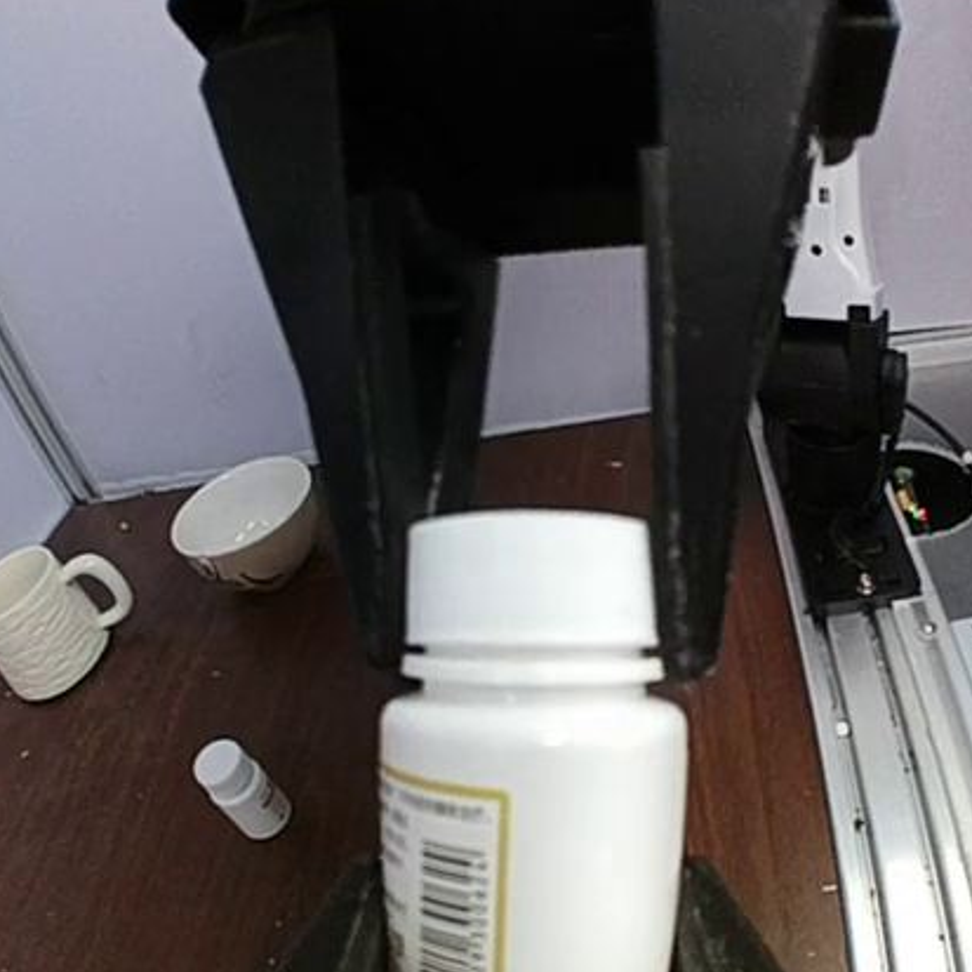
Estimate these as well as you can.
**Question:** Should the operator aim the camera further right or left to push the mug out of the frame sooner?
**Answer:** right

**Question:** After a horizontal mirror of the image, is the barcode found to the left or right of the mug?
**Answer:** left

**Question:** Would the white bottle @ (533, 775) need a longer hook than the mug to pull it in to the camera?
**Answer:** no

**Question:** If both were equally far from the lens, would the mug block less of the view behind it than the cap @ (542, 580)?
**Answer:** no

